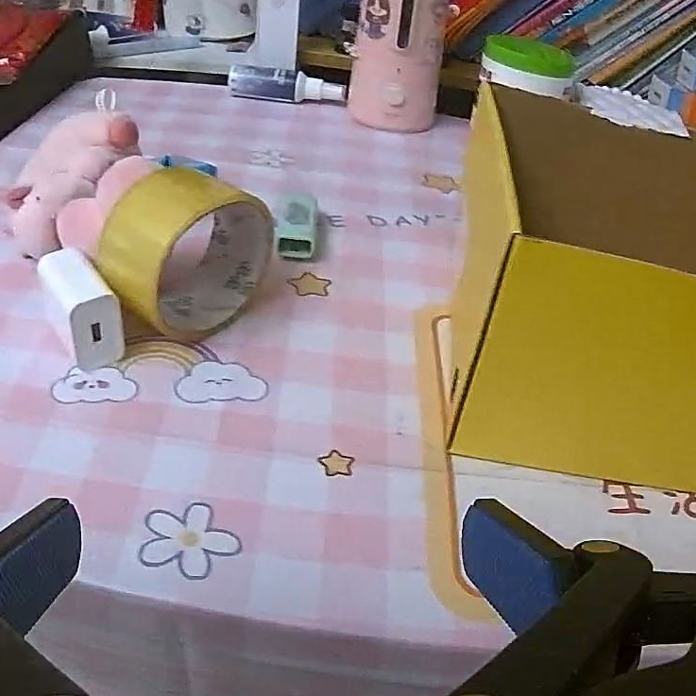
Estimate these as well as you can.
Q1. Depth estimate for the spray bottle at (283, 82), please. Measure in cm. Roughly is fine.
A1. Approx. 67 cm.

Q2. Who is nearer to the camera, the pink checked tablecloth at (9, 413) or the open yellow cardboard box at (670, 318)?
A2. The open yellow cardboard box.

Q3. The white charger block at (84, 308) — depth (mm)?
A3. Approx. 328 mm.

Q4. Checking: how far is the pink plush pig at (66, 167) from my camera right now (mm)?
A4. Approx. 409 mm.

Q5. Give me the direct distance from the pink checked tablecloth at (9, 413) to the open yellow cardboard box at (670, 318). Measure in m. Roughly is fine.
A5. Approx. 0.30 m.

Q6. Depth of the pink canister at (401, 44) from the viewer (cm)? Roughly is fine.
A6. Approx. 59 cm.

